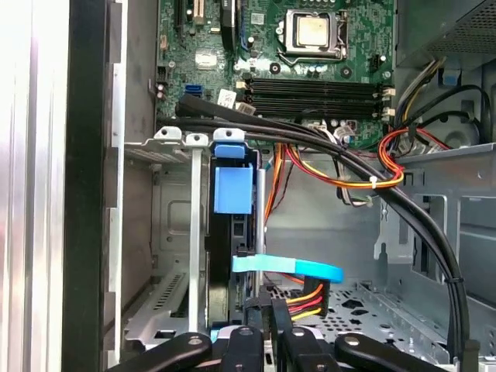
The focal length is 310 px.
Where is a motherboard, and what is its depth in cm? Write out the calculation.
Location: (307, 61)
Endpoints: (156, 74), (391, 74)
Apparent size = 391 - 156 = 235 px
Real size ≈ 24.1 cm
Depth = focal length × real size / apparent size = 310 × 24.1 / 235 = 31.8 cm
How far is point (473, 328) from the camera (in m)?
0.208
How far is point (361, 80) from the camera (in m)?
0.319
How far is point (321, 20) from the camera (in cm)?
31.2
